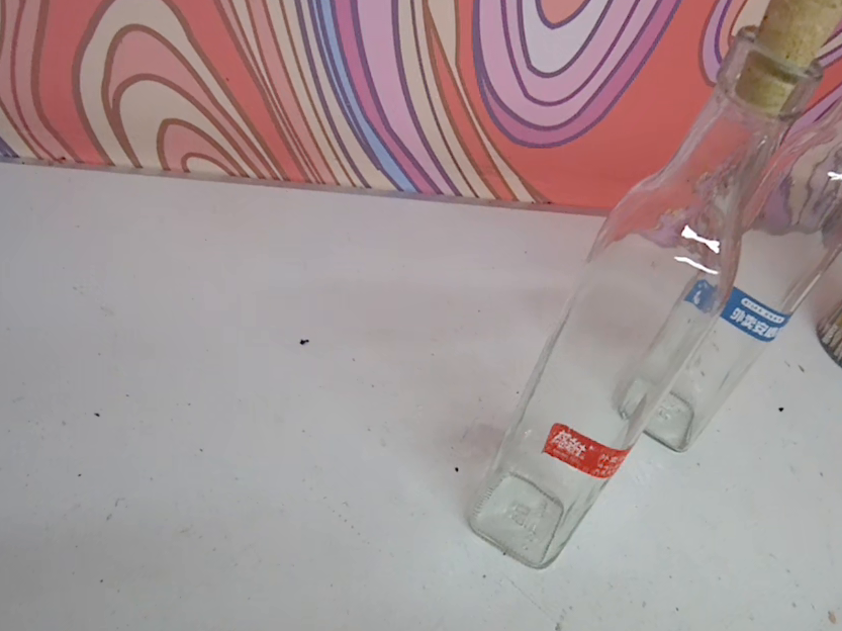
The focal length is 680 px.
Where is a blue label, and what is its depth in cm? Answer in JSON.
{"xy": [768, 317], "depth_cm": 38.5}
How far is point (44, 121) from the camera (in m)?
0.465
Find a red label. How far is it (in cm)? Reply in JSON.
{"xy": [566, 447], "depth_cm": 30.5}
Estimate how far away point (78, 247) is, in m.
0.420
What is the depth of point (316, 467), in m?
0.372
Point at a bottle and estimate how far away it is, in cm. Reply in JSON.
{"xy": [667, 241], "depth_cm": 24.4}
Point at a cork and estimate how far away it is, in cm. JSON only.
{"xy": [809, 4], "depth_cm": 19.8}
